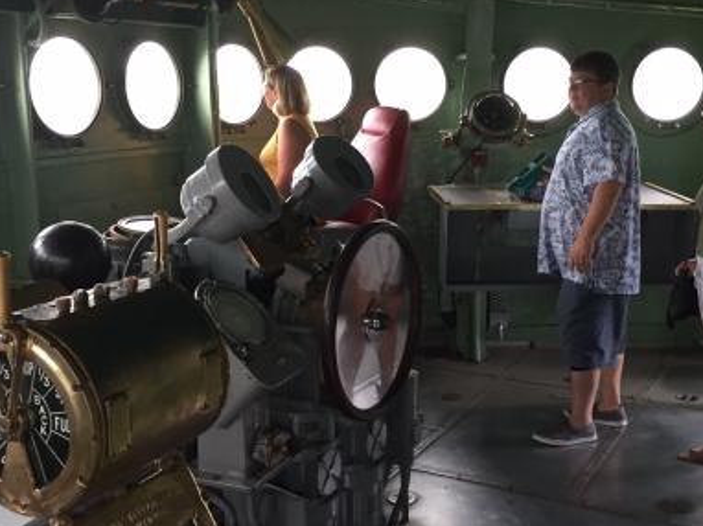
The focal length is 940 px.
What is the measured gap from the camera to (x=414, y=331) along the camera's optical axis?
263 centimetres

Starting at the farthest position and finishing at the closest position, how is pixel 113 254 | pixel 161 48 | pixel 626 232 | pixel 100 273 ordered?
pixel 161 48
pixel 626 232
pixel 113 254
pixel 100 273

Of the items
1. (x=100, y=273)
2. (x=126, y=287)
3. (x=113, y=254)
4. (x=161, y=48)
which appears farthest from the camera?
(x=161, y=48)

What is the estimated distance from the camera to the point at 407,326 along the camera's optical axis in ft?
8.54

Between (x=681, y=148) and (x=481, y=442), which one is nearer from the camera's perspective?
(x=481, y=442)

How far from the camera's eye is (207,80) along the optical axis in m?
4.76

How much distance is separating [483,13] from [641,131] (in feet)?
3.76

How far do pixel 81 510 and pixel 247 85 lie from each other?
3.92m

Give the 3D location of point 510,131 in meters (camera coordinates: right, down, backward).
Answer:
(0.87, -0.72, -5.12)

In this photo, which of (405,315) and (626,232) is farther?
(626,232)

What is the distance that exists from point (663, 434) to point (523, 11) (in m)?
2.51

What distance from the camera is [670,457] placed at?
392 centimetres

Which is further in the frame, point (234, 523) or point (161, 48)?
point (161, 48)

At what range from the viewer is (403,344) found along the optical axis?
261 cm

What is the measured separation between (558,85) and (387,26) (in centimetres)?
105

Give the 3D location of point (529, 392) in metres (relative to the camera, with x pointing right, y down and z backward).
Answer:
(0.90, 0.66, -4.79)

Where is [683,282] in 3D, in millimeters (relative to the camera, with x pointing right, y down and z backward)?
(1434, 84, -4045)

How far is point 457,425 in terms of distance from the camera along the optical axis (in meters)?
4.34

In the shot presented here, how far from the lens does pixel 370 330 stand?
2.39m

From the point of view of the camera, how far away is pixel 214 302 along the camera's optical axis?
204 cm

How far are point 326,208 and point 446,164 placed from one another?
3.33 metres

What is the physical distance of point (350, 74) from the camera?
5.37 metres

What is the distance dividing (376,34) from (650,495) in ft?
9.88
